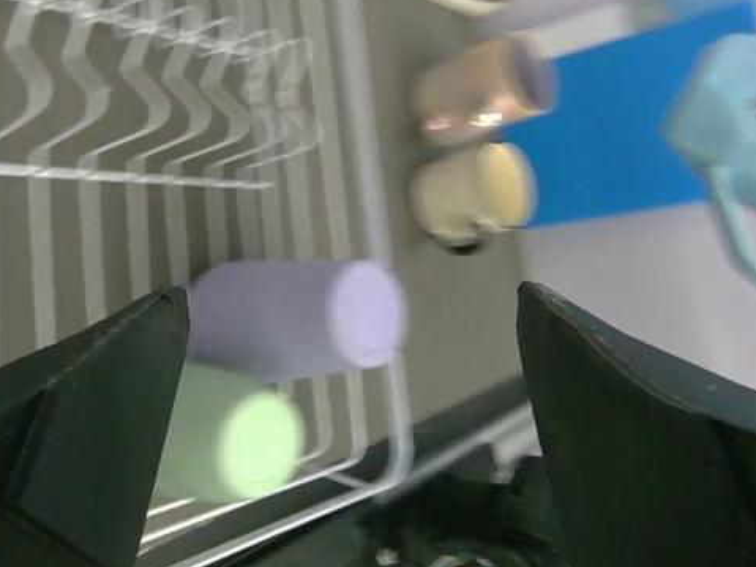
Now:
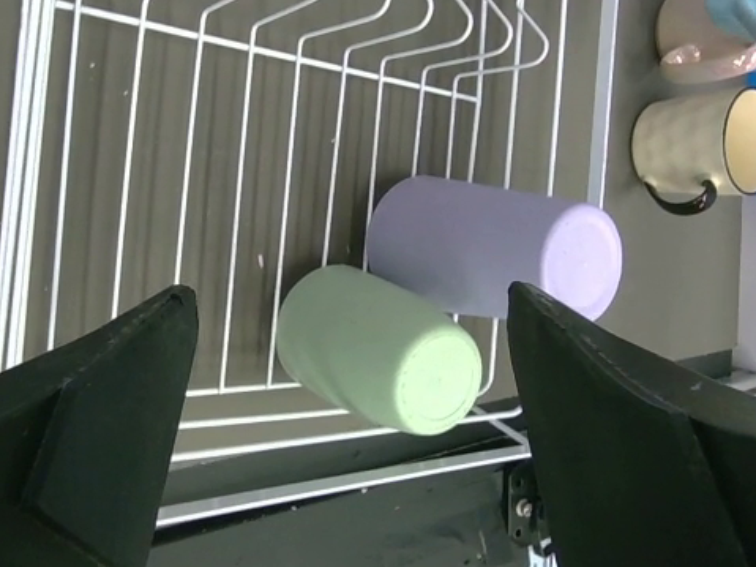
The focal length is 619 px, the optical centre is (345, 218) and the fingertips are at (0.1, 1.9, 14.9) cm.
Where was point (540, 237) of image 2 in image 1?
[323, 297]
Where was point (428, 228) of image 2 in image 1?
[235, 309]
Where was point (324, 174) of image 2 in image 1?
[131, 278]
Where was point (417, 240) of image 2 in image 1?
[228, 323]
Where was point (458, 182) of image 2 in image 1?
[257, 262]
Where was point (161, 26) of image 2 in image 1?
out of view
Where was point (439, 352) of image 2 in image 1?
[255, 419]
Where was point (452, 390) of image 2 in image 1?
[274, 451]
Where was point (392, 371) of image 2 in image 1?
[212, 445]
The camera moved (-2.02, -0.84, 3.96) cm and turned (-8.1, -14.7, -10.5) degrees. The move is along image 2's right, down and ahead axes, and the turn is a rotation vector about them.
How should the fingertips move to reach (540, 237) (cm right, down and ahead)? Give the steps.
Match in image 1: (323, 297)
Lens distortion: small
Corrected for the turn = (323, 297) rotated by (8.1, 14.7, 10.5) degrees = (477, 219)
Shift in x = 477 − 540 = -63 px
Pixels from centre = 477 − 345 = 132 px
Depth = (focal length × move right − pixels from centre × move ahead) / shift = (619 × (-2.02) − 132 × 3.96) / (-63) = (-1250.38 − 522.72) / (-63) = -1773.1 / (-63) = 28.1 cm
Right of the camera = (x − centre x) × depth / focal length = (540 − 345) × 28.1 / 619 = 8.9 cm
Down from the camera = (y − centre y) × depth / focal length = (237 − 218) × 28.1 / 619 = 0.9 cm
From the fingertips = (right, down, depth) − fingertips = (8.9, 0.9, 28.1) − (0.1, 1.9, 14.9) = (8.8, -1.0, 13.2) cm
Is that point where the fingertips would close? no
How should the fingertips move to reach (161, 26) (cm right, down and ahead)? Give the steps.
Match in image 1: out of view, so can't triangulate
Depth ≈ 32.7 cm
Right of the camera ≈ -9.8 cm
Down from the camera ≈ -10.3 cm
From the fingertips = (right, down, depth) − fingertips = (-9.8, -10.3, 32.7) − (0.1, 1.9, 14.9) = (-9.9, -12.2, 17.8) cm
Is that point where the fingertips would close? no
